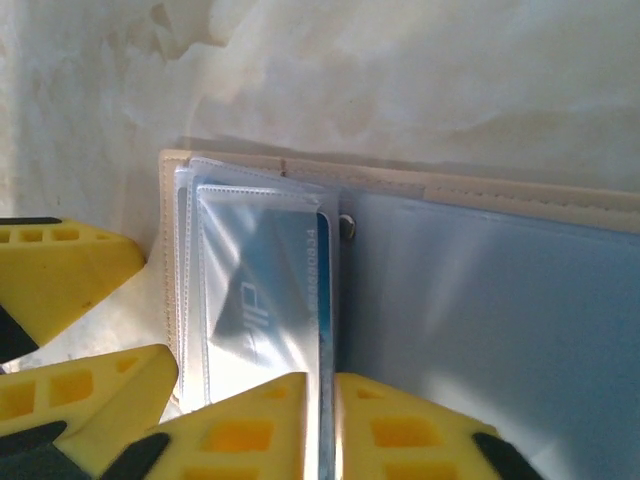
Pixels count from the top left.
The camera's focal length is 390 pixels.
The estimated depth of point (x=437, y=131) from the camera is 8.7 cm.
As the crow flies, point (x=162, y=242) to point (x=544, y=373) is 14.4 cm.
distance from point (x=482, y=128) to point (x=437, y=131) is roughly 1.0 cm
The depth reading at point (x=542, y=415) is 8.0 cm.
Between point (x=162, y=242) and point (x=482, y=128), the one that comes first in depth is point (x=482, y=128).
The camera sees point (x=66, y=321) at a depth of 17.5 cm.
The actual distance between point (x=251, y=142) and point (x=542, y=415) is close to 10.4 cm.
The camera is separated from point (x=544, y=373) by 7.9 cm.
